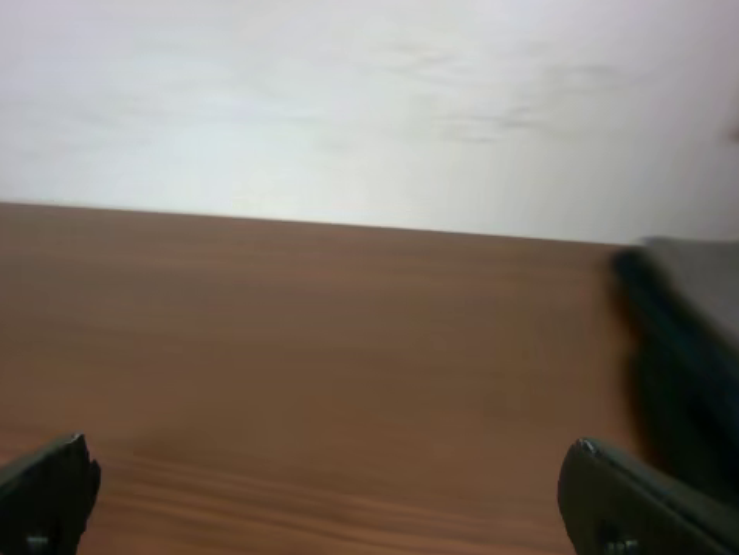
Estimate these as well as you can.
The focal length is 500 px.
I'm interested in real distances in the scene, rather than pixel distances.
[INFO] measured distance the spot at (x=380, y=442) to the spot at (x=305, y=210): 36.7 centimetres
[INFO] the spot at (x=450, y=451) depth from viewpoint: 32.6 centimetres
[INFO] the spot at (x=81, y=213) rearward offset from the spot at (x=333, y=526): 35.3 centimetres
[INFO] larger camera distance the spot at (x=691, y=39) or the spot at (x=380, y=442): the spot at (x=691, y=39)
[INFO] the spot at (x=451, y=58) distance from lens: 53.8 centimetres
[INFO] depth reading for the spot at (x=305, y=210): 63.0 centimetres
